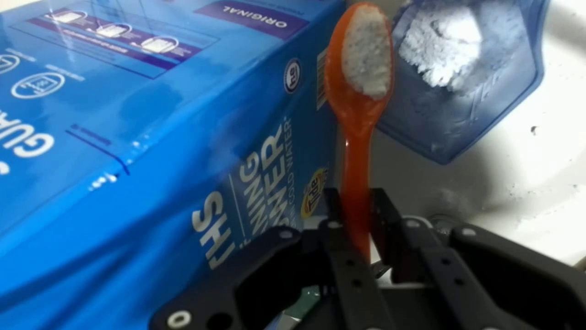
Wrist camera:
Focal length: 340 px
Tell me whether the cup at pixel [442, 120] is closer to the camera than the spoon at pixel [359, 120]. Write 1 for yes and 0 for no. 0
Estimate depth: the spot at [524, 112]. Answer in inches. I'd estimate 8.2 inches.
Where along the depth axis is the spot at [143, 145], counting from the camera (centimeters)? I'd say 11.5 centimeters.
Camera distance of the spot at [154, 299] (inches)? The camera is 5.6 inches from the spot at [154, 299].
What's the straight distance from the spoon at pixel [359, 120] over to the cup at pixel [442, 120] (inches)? About 2.8 inches.
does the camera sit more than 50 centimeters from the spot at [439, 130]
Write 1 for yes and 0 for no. 0
